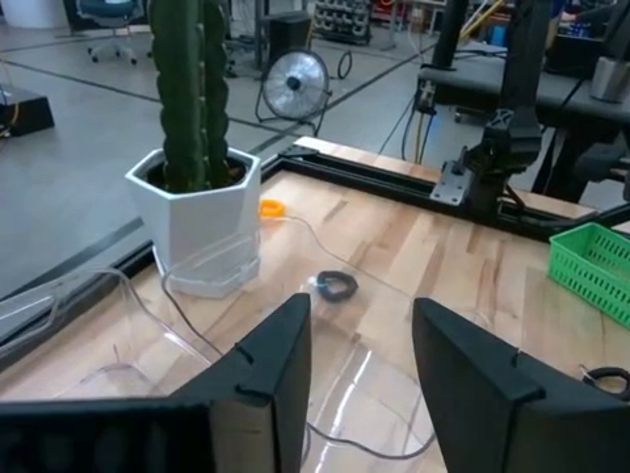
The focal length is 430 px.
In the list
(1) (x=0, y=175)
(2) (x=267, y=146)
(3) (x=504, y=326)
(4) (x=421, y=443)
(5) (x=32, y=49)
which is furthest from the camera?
(5) (x=32, y=49)

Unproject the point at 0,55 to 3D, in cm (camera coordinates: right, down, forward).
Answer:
(-314.6, -180.7, 434.1)

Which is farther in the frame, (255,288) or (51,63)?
(51,63)

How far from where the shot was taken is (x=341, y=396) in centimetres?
40.1

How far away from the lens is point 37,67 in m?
4.183

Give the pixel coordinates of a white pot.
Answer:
(197, 234)

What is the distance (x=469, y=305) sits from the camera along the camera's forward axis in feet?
1.708

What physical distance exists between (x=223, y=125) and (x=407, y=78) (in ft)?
16.399

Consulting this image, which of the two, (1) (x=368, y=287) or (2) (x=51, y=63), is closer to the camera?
(1) (x=368, y=287)

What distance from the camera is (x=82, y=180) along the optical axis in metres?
2.512

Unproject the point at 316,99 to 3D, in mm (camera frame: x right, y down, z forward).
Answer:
(18, -1074, 3342)

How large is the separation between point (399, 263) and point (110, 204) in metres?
2.126

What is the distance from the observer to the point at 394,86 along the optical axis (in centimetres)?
466.1

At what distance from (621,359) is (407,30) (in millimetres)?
6081

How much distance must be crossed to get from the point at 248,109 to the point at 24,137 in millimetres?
1651

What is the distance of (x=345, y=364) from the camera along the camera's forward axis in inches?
16.98

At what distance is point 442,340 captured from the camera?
84 millimetres

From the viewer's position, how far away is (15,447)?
37mm
